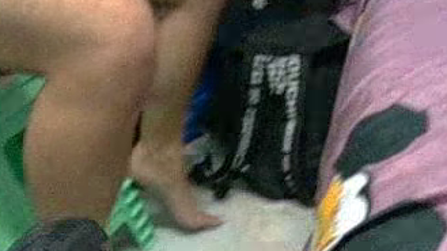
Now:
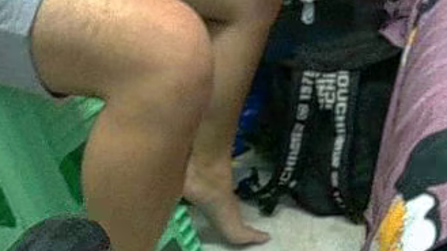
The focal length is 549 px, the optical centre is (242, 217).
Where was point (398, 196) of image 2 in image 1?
[337, 175]
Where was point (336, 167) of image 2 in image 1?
[287, 152]
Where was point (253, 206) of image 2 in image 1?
[206, 191]
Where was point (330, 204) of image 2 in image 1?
[283, 188]
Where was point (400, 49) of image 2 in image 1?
[349, 34]
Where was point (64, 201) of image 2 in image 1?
[9, 184]
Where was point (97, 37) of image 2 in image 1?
[35, 11]
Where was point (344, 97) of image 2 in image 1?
[295, 81]
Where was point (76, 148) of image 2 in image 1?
[21, 130]
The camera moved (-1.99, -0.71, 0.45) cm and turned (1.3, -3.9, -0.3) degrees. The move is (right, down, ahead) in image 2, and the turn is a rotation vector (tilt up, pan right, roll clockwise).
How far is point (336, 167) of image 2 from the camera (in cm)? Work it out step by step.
Same point in image 1: (287, 152)
Lens distortion: small
Corrected for the turn = (287, 152) rotated by (-1.3, 3.9, 0.3) degrees = (325, 164)
Shift in x = 325 − 336 = -11 px
Pixels from centre = 325 − 242 = 83 px
Depth = (focal length × move right − pixels from centre × move ahead) ÷ shift = (549 × (-1.99) − 83 × 0.45) ÷ (-11) = (-1092.51 − 37.35) ÷ (-11) = -1129.86 ÷ (-11) = 102.7 cm
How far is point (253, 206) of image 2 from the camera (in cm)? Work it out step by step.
Same point in image 1: (206, 191)
Lens distortion: small
Corrected for the turn = (206, 191) rotated by (-1.3, 3.9, 0.3) degrees = (244, 203)
Shift in x = 244 − 253 = -9 px, too small to triangulate
Depth by eye ≈ 120.1 cm
